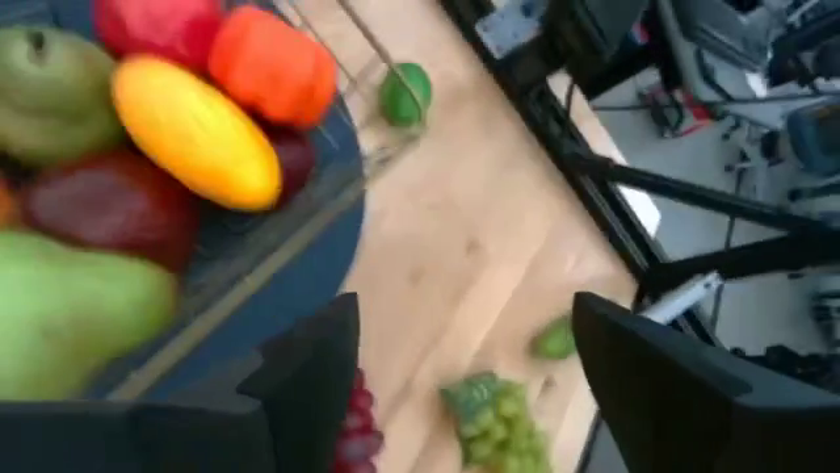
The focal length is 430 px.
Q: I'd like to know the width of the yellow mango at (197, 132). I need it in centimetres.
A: About 5.0cm.
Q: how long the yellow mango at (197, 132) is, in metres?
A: About 0.104m.
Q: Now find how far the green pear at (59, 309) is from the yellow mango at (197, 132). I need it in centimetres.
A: About 10.1cm.
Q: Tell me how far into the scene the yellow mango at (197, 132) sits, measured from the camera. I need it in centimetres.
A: About 21.6cm.
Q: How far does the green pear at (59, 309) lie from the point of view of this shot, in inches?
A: About 6.5in.
